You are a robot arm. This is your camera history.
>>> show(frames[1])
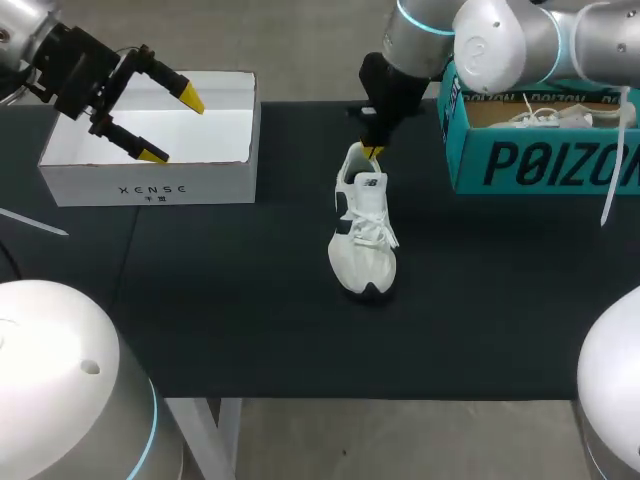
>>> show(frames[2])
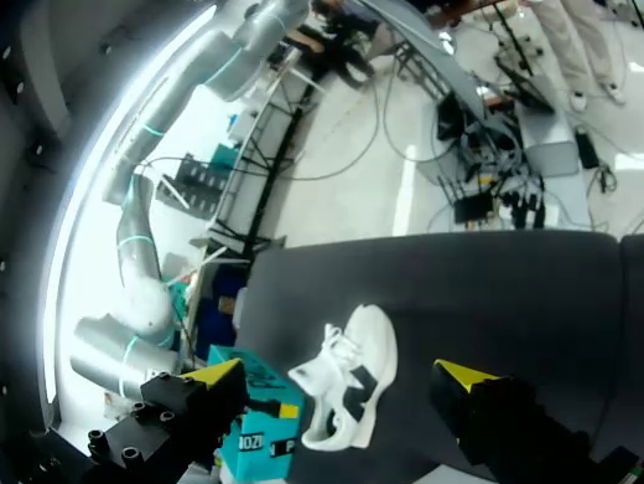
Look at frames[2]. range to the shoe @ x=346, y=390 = 0.38 meters
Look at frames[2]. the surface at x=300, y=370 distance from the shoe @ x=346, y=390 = 0.08 meters
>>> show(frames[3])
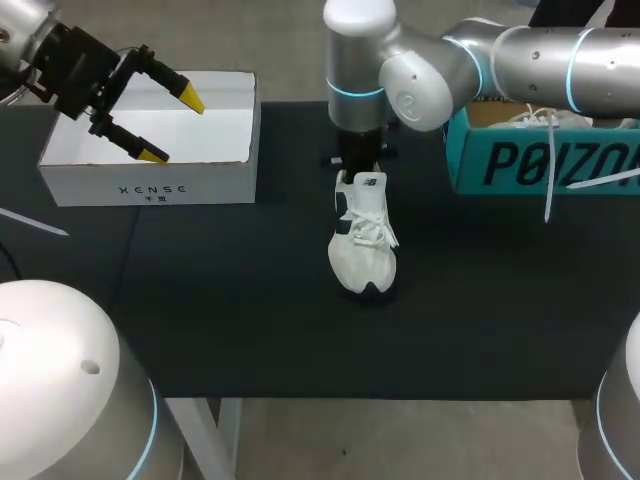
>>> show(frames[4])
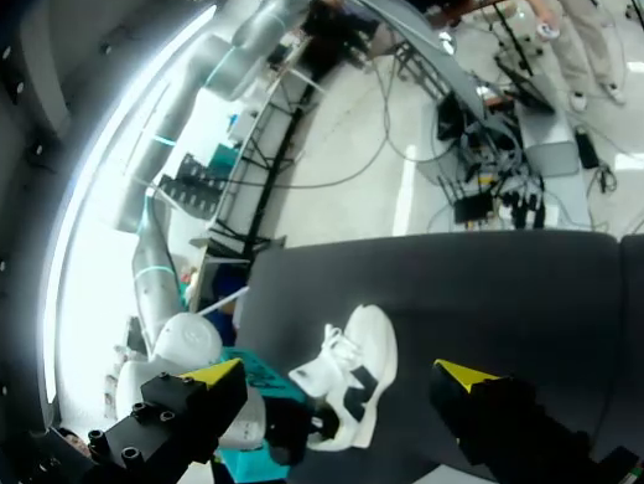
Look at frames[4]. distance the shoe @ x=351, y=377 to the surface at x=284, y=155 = 3.67 meters
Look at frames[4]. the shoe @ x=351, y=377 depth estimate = 0.39 meters
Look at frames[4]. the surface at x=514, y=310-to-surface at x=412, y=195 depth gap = 1.23 meters
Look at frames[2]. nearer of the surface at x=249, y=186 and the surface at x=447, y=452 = the surface at x=447, y=452
